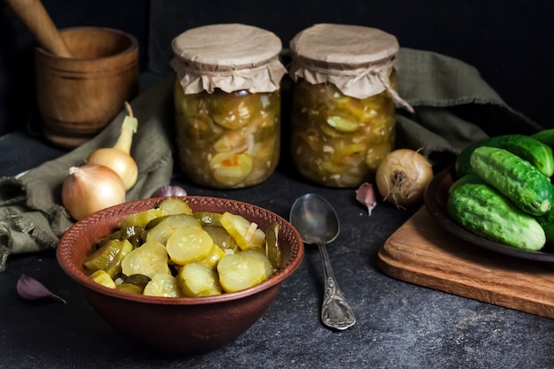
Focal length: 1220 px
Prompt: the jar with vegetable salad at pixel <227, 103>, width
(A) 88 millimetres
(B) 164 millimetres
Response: A

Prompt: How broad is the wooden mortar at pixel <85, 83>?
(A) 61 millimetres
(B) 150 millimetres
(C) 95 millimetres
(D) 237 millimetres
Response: C

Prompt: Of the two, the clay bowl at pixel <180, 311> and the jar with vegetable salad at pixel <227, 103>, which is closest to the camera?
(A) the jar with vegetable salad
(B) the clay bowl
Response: B

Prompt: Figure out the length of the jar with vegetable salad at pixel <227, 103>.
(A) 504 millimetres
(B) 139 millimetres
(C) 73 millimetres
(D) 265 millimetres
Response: B

